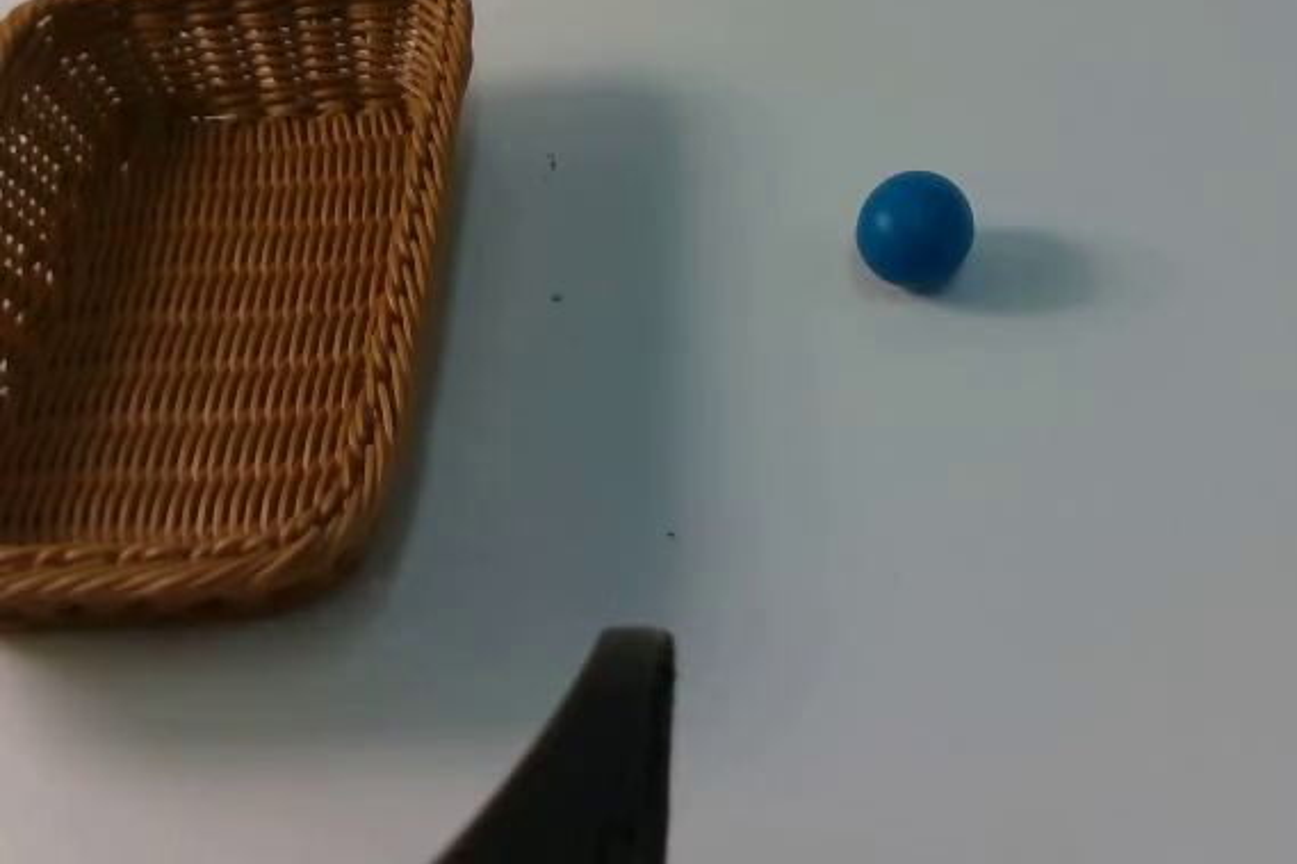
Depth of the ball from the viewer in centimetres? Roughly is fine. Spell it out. Forty-eight centimetres.
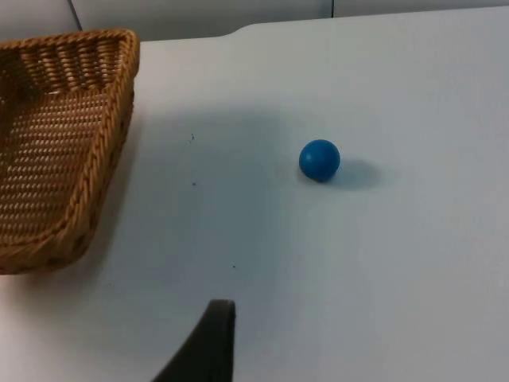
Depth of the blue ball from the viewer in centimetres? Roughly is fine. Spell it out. Forty-nine centimetres.
